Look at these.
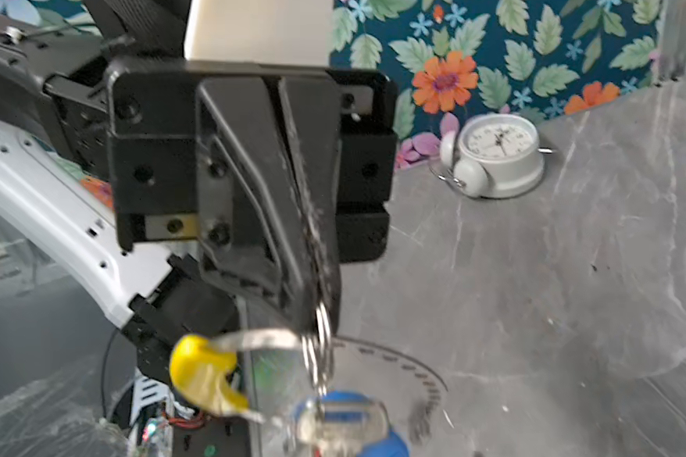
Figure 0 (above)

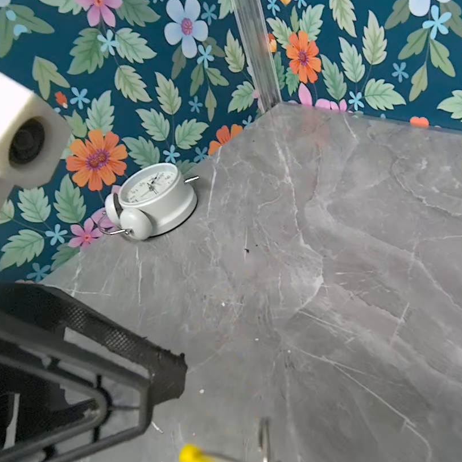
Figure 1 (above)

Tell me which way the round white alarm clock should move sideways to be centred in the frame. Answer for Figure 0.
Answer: left
